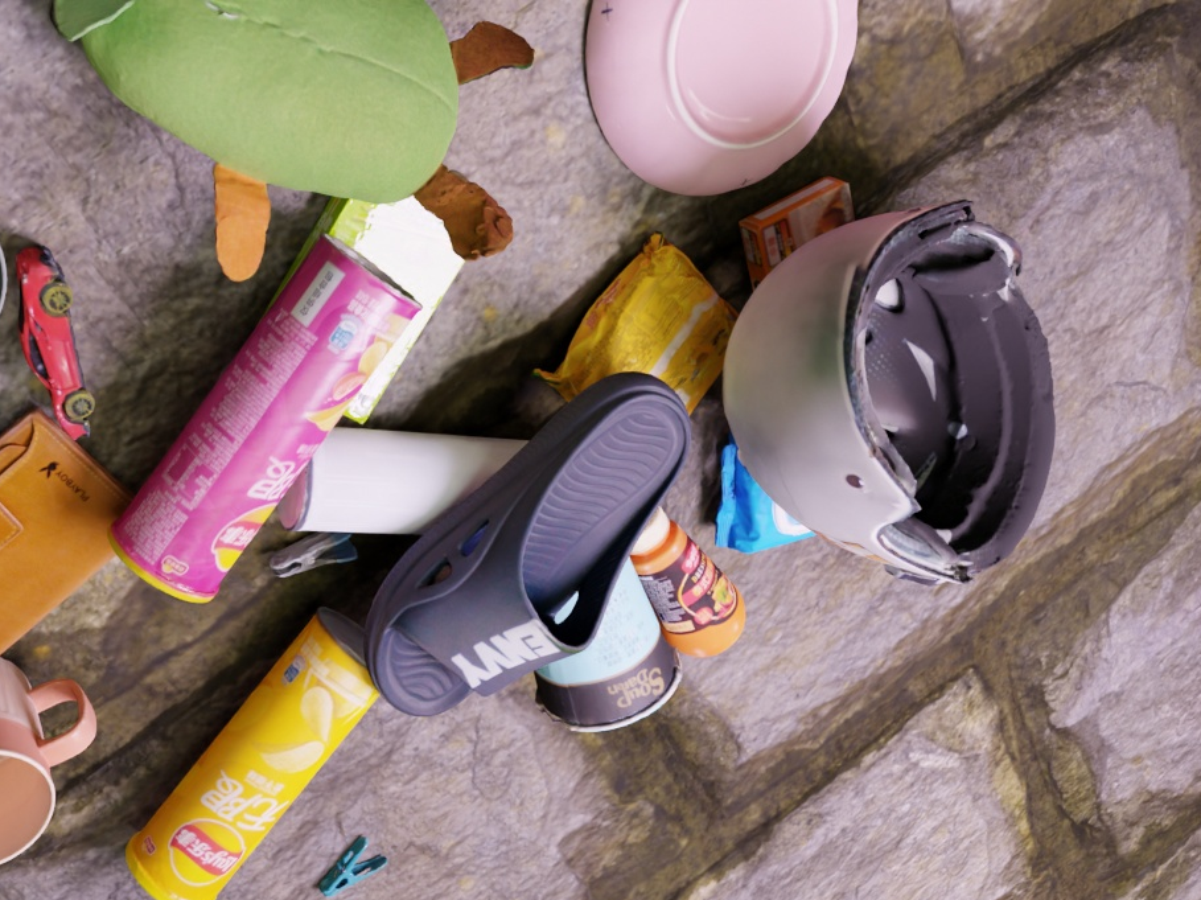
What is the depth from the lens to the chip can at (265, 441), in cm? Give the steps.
Edge pixels: (372, 269), (147, 583)
Physical size parallel to the image plane ≈ 21.7 cm
Apparent size = √((372 − 147)² + (583 − 269)²) = 386 px
Focal length ≈ 1210 px
Distance from the camera = focal length × physical size ÷ apparent size = 1210 × 21.7 ÷ 386 = 68.0 cm
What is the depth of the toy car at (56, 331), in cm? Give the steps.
Edge pixels: (31, 245), (70, 437)
Physical size parallel to the image plane ≈ 10.6 cm
Apparent size = √((70 − 31)² + (437 − 245)²) = 196 px
Distance from the camera = focal length × physical size ÷ apparent size = 1210 × 10.6 ÷ 196 = 65.4 cm
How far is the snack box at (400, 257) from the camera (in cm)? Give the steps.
Edge pixels: (451, 245), (345, 416)
Physical size parallel to the image plane ≈ 12.0 cm
Apparent size = √((451 − 345)² + (416 − 245)²) = 201 px
Distance from the camera = focal length × physical size ÷ apparent size = 1210 × 12.0 ÷ 201 = 72.2 cm
